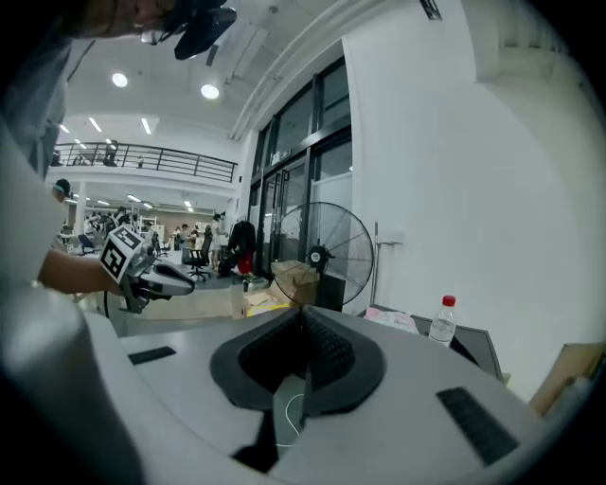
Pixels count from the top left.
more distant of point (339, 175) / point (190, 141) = Point (190, 141).
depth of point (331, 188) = 173 centimeters.
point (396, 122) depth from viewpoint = 80 centimeters.
